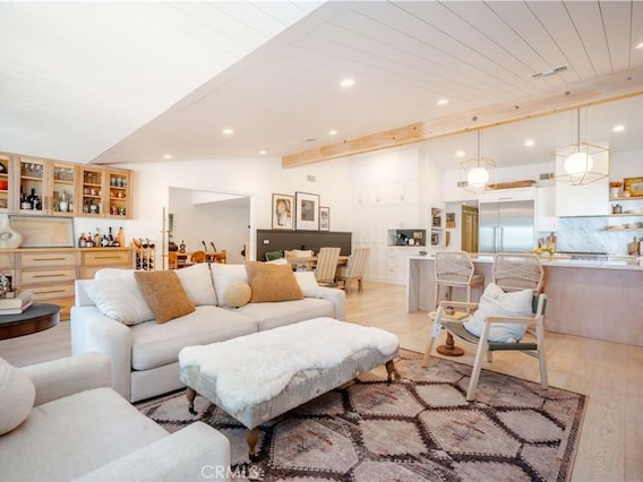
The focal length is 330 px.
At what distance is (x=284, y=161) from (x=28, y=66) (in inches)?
198

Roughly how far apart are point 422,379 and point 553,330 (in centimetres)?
245

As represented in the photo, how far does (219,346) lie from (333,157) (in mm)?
4444

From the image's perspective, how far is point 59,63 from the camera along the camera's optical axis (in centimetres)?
228

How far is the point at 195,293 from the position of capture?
310cm

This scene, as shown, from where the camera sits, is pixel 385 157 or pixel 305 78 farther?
pixel 385 157

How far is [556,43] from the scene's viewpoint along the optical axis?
2412mm

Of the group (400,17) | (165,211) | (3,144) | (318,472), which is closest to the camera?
(318,472)

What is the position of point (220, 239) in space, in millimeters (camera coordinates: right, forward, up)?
(-3154, 10427, 51)

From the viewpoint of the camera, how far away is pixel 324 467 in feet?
5.25

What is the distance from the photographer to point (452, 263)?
4163 mm

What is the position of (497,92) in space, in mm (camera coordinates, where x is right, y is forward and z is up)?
(1817, 3344, 1533)

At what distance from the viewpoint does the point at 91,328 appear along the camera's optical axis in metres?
2.20

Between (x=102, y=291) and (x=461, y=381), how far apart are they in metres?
2.81

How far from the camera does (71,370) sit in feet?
4.83

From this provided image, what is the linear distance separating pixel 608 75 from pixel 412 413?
347cm

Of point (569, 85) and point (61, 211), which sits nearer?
point (569, 85)

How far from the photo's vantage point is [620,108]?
467 centimetres

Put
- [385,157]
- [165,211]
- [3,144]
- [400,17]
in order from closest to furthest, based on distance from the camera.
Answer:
[400,17] → [3,144] → [165,211] → [385,157]

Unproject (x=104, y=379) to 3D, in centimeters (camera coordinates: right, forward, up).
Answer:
(-99, 155, -64)

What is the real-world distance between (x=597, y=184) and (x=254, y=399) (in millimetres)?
7144

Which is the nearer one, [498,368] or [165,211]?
[498,368]

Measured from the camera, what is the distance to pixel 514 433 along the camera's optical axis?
73.4 inches
